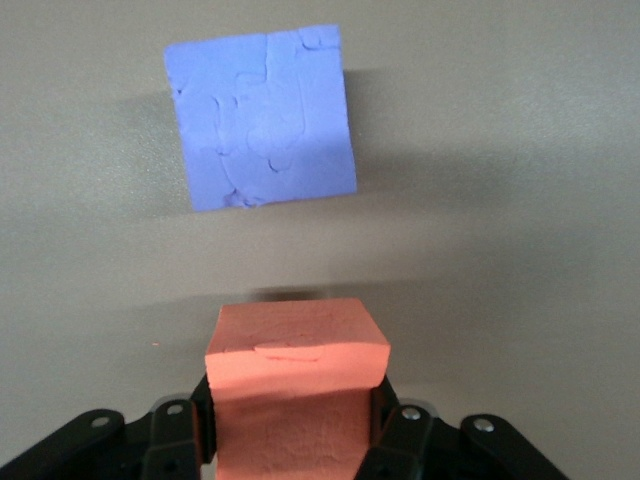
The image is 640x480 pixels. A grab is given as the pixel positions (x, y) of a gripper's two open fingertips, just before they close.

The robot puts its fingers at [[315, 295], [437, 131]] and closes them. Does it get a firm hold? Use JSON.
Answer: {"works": false, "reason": "slips"}

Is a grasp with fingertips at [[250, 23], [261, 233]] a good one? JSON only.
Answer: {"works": true}

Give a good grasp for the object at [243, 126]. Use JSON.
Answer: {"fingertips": [[175, 144], [367, 117]]}

